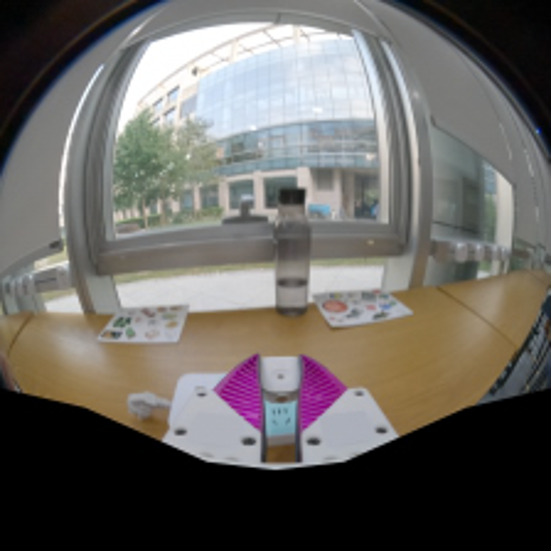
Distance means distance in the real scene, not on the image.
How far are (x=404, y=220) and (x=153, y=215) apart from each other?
2.310 feet

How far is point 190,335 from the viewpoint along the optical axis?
376 millimetres

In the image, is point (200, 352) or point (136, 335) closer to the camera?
point (200, 352)

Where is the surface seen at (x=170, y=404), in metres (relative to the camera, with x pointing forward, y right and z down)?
(0.202, -0.127, 0.157)

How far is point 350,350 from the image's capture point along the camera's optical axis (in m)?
0.328

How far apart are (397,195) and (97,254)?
869mm

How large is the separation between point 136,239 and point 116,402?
0.415 m

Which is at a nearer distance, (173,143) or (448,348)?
(448,348)

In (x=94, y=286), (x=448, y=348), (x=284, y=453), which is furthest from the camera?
(x=94, y=286)

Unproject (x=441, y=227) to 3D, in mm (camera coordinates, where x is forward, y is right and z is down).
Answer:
(1144, 1162, -332)

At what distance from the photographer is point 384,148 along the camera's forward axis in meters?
0.496

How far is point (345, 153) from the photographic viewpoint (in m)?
0.517

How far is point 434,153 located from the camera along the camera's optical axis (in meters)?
1.061

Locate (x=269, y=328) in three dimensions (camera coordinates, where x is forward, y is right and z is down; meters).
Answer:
(0.403, -0.013, 0.102)

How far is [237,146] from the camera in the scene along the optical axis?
482 mm

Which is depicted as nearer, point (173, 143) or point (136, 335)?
point (136, 335)

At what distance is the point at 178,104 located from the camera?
1.328 feet

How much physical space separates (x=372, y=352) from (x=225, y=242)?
386mm

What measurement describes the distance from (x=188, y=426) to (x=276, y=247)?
14.07 inches

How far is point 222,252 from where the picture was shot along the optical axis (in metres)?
0.498

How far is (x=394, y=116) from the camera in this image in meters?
0.424

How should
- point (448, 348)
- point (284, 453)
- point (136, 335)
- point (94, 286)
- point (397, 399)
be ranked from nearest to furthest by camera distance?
point (284, 453)
point (397, 399)
point (448, 348)
point (136, 335)
point (94, 286)

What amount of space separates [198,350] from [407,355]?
35.7 centimetres
